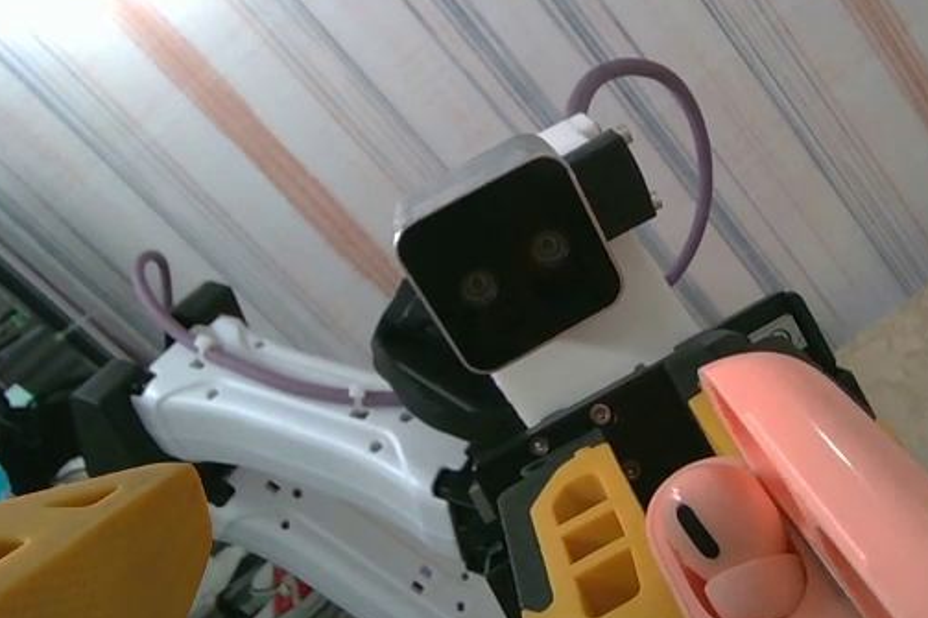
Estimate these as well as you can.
(1) Hauling the lid located at (884, 519) over to the earbud located at (718, 537), which side of the lid located at (884, 519) is the leading side, right or left?
Solution: Left.
(2) Which vertical rule-of-thirds line is the lid located at (884, 519) nearer to: right or left?
Solution: Right.
